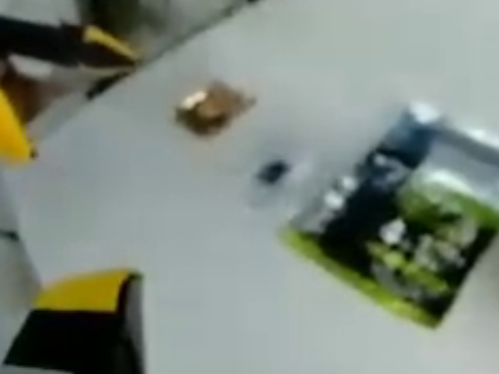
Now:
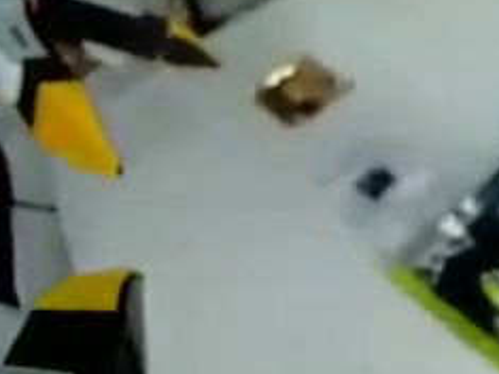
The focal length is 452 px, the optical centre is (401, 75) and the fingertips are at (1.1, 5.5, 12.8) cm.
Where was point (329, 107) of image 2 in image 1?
[236, 119]
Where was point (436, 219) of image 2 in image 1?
[321, 195]
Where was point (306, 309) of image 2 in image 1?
[222, 274]
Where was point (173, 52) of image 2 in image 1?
[91, 56]
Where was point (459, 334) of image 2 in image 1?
[343, 280]
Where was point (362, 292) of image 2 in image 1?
[265, 258]
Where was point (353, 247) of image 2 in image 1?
[257, 224]
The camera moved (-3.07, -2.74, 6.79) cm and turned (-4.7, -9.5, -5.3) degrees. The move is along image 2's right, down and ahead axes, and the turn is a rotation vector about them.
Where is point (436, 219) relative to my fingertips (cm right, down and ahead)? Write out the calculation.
Same point in image 1: (321, 195)
Lens distortion: small
Without the rotation = (321, 195) rotated by (4.7, 9.5, 5.3) degrees = (389, 150)
Disparity in y = 150 - 219 = -69 px
Pixels from centre = 150 - 75 = 75 px
Depth = (focal length × move down - pixels from centre × move ahead) / disparity = (452 × (-2.74) - 75 × 6.79) / (-69) = (-1238.48 - 509.25) / (-69) = -1747.73 / (-69) = 25.3 cm
Right of the camera ≈ 2.0 cm
Down from the camera ≈ 8.4 cm
From the fingertips = (right, down, depth) - fingertips = (2.0, 8.4, 25.3) - (1.1, 5.5, 12.8) = (0.9, 2.9, 12.5) cm
If I closed now, would that point be between the fingertips? no
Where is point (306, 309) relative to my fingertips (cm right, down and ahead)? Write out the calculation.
Same point in image 1: (222, 274)
Lens distortion: large, but it mostly cancels out here
Without the rotation = (222, 274) rotated by (4.7, 9.5, 5.3) degrees = (294, 210)
Disparity in y = 210 - 309 = -99 px
Pixels from centre = 210 - 75 = 135 px
Depth = (focal length × move down - pixels from centre × move ahead) / disparity = (452 × (-2.74) - 135 × 6.79) / (-99) = (-1238.48 - 916.65) / (-99) = -2155.13 / (-99) = 21.8 cm
Right of the camera ≈ -5.2 cm
Down from the camera ≈ 12.7 cm
From the fingertips = (right, down, depth) - fingertips = (-5.2, 12.7, 21.8) - (1.1, 5.5, 12.8) = (-6.3, 7.2, 9.0) cm
If I closed now, would that point be between the fingertips? no
